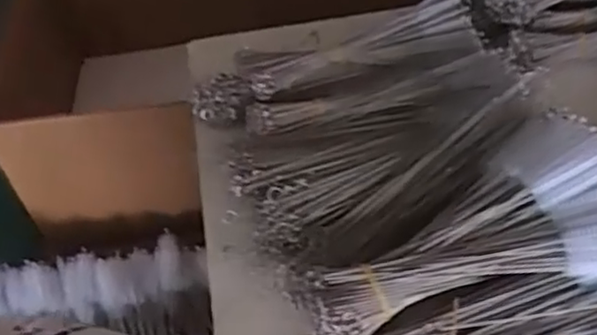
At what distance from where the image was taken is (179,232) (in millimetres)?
831

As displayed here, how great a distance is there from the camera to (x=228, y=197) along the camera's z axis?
18.61 inches

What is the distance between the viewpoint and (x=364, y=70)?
1.882 ft

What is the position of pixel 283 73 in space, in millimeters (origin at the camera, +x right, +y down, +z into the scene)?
(-12, -76, 560)

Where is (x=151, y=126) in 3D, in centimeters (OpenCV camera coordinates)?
(-15.2, -4.2, 71.3)

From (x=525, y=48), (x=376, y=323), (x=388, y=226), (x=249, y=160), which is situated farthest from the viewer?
(x=525, y=48)

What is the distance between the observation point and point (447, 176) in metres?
0.450

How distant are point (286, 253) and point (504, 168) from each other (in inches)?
6.00

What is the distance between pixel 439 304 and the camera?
396 millimetres

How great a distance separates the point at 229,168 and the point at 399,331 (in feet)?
0.564

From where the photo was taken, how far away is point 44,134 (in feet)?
2.399

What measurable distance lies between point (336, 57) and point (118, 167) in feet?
1.033

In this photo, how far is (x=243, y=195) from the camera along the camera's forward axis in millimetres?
471

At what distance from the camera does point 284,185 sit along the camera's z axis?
470mm

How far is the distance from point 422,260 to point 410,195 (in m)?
0.061

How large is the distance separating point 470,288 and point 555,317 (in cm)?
5.0

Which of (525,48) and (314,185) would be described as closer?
(314,185)

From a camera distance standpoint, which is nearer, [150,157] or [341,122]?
[341,122]

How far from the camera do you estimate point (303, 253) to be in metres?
0.449

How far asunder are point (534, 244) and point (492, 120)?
11.1 cm

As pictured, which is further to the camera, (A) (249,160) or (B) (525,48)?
(B) (525,48)

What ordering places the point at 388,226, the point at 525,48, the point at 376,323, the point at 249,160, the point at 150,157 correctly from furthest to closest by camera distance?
the point at 150,157 > the point at 525,48 > the point at 249,160 > the point at 388,226 > the point at 376,323

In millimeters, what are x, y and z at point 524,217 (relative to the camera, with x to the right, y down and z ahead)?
(133, 30, 394)
